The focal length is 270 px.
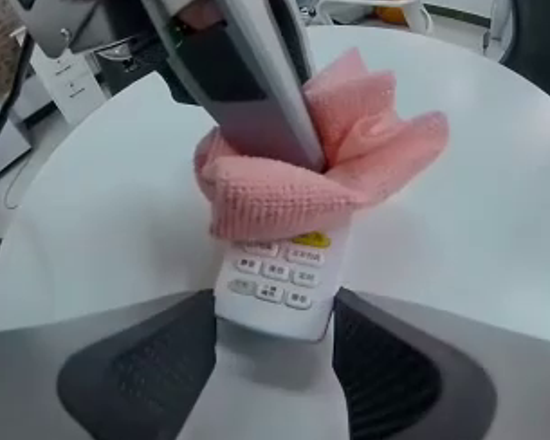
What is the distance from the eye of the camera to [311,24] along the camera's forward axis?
0.854m

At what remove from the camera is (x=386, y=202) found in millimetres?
155

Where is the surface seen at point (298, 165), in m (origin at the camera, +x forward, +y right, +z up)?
(0.124, 0.011, 0.025)

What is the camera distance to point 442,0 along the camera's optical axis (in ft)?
5.811

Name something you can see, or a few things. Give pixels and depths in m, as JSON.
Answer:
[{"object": "pink cloth", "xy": [325, 155], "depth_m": 0.124}, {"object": "remote control", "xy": [278, 271], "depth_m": 0.097}]

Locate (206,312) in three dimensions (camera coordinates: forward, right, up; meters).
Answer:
(0.091, -0.023, -0.032)

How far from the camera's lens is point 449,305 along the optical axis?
0.385 ft

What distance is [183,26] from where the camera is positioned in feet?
0.277

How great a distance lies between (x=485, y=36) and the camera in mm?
1521

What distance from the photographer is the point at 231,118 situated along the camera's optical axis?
0.108 metres

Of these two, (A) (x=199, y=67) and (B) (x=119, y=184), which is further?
(B) (x=119, y=184)

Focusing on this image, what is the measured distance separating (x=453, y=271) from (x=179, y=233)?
0.156m

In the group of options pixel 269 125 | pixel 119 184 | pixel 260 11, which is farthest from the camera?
pixel 119 184

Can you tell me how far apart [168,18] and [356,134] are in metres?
0.094

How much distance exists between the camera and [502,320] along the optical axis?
0.348 ft

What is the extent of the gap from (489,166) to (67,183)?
1.102ft

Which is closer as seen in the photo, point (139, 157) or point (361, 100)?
point (361, 100)
